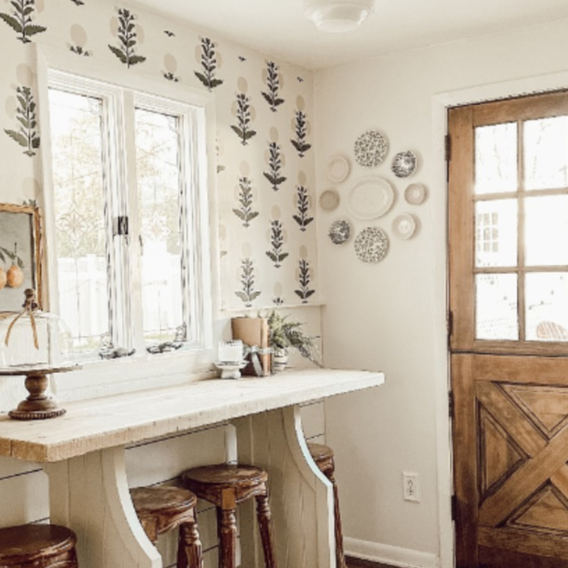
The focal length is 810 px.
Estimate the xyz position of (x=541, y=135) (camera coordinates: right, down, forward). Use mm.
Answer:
(1109, -640, 3463)

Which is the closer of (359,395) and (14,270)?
(14,270)

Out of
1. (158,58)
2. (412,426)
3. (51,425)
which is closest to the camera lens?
(51,425)

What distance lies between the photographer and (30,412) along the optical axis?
244 centimetres

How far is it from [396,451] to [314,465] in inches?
29.2

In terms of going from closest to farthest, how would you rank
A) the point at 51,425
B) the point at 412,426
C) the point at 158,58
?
1. the point at 51,425
2. the point at 158,58
3. the point at 412,426

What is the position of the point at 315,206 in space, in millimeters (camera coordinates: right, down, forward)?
(161, -394, 4092)

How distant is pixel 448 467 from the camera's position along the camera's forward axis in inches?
145

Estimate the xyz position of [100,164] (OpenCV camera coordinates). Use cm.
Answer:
(-70, -45, 310)

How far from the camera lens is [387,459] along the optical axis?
12.7ft

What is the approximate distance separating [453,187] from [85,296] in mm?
1708

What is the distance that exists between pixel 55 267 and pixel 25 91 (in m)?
0.59

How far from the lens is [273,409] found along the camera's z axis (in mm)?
3102

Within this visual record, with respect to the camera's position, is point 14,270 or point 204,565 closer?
point 14,270

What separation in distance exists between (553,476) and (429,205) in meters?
1.32

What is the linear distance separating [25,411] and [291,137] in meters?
2.02

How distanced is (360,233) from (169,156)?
3.44 feet

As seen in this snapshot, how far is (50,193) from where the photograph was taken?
277 centimetres

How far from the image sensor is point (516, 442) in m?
3.55

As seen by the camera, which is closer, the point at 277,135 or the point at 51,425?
the point at 51,425

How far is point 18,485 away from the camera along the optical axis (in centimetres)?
262

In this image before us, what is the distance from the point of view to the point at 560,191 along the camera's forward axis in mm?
3404

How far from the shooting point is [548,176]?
3443 millimetres
